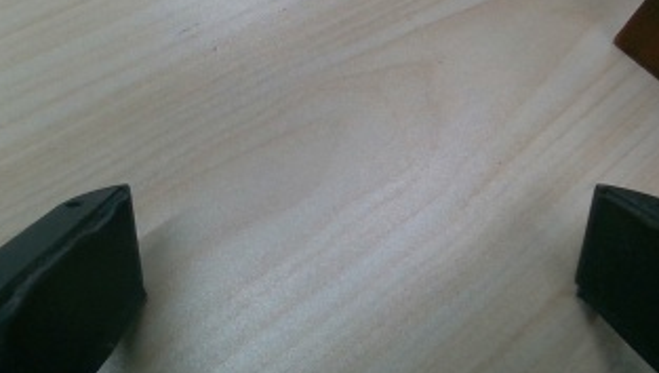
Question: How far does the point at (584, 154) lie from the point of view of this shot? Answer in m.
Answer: about 0.119 m

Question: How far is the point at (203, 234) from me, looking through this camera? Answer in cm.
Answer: about 10.7 cm

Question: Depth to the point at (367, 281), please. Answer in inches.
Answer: about 4.1 in

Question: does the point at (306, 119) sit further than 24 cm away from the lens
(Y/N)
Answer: N

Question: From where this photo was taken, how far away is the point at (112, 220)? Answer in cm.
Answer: about 7.5 cm

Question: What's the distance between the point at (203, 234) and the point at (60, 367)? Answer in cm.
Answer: about 4.7 cm

